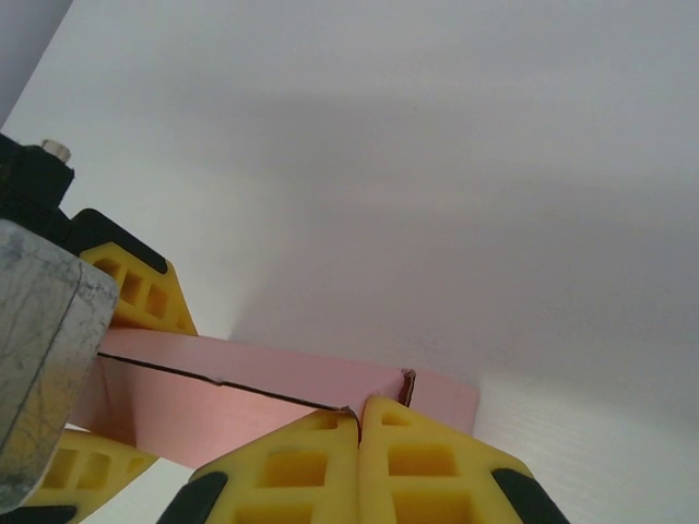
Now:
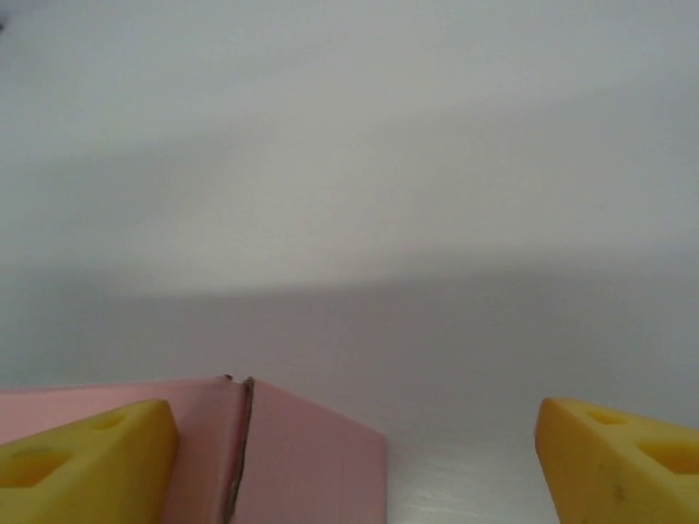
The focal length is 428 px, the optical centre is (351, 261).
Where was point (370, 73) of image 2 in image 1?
[466, 80]
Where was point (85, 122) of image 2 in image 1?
[180, 76]
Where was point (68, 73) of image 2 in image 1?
[166, 16]
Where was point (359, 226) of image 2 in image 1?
[427, 253]
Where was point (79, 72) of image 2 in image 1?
[177, 17]
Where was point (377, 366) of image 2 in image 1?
[421, 396]
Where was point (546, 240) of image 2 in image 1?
[611, 315]
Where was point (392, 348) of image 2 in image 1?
[438, 383]
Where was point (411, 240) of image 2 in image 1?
[475, 280]
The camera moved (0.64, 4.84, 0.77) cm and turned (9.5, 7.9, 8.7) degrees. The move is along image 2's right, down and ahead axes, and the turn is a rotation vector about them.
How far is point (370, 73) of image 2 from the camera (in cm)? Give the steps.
Same point in image 1: (466, 80)
Lens distortion: small
Without the rotation = (466, 80) rotated by (-9.5, -7.9, -8.7) degrees = (379, 152)
Parallax in y = 152 - 73 = 79 px
Pixels from centre = 152 - 261 = -109 px
Depth = (focal length × move down - pixels from centre × move ahead) / parallax = (428 × 4.84 - (-109) × 0.77) / 79 = (2071.52 - (-83.93)) / 79 = 2155.45 / 79 = 27.3 cm
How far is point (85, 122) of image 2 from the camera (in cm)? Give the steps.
Same point in image 1: (180, 76)
Lens distortion: small
Without the rotation = (180, 76) rotated by (-9.5, -7.9, -8.7) degrees = (97, 178)
Parallax in y = 178 - 122 = 56 px
Pixels from centre = 178 - 261 = -83 px
Depth = (focal length × move down - pixels from centre × move ahead) / parallax = (428 × 4.84 - (-83) × 0.77) / 56 = (2071.52 - (-63.91)) / 56 = 2135.43 / 56 = 38.1 cm
